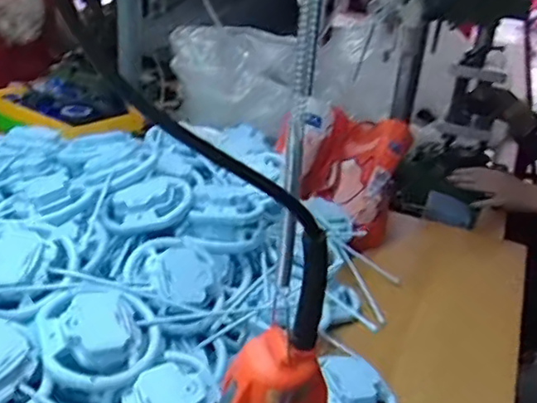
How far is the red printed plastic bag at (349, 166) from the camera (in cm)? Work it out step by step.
Edge pixels: (391, 118), (358, 250)
Actual span ≈ 21.2 cm
Span in the image = √((391 − 358)² + (250 − 118)²) = 136 px
Focal length ≈ 600 px
Distance = focal length × actual span / span in the image = 600 × 21.2 / 136 = 93.5 cm
